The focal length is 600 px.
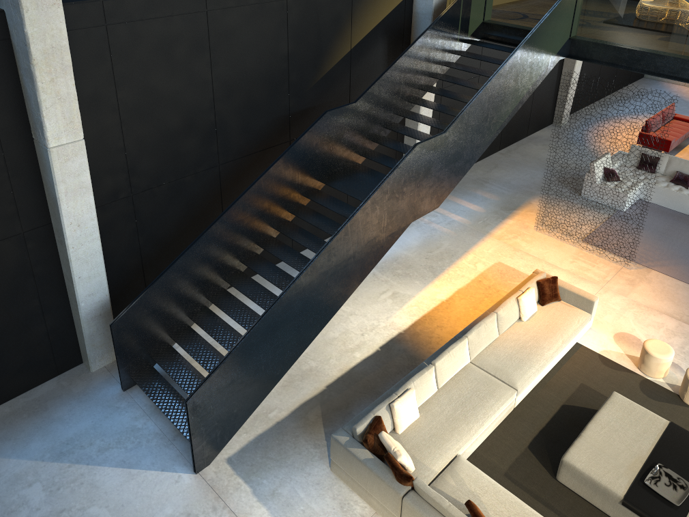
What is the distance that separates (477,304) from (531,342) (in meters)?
1.45

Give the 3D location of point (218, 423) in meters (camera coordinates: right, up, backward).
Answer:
(-1.44, -1.86, -7.20)

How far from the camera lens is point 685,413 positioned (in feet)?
26.7

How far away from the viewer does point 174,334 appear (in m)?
8.50

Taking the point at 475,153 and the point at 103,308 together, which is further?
the point at 475,153

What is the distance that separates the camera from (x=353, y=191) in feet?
29.6

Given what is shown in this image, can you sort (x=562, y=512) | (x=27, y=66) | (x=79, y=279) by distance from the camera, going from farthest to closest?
(x=79, y=279) → (x=562, y=512) → (x=27, y=66)

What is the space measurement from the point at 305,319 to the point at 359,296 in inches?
102

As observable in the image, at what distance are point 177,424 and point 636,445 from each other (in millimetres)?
5400

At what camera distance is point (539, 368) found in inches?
327

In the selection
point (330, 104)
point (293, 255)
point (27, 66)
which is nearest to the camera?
point (27, 66)

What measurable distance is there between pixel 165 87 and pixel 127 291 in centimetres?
298

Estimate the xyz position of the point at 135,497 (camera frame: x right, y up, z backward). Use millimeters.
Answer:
(-2299, -2592, -7037)

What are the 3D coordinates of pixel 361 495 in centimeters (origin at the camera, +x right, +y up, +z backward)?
(19, -256, -700)

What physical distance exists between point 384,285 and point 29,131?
5.91 m

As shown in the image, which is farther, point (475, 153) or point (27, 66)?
point (475, 153)

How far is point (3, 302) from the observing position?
7444 mm

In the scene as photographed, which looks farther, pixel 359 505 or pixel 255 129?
pixel 255 129

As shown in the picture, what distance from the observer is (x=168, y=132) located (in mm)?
8027

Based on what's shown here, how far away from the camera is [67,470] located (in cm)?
730

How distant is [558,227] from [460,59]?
4.03 meters

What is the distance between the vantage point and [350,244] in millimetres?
7635

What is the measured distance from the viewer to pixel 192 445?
23.1 ft
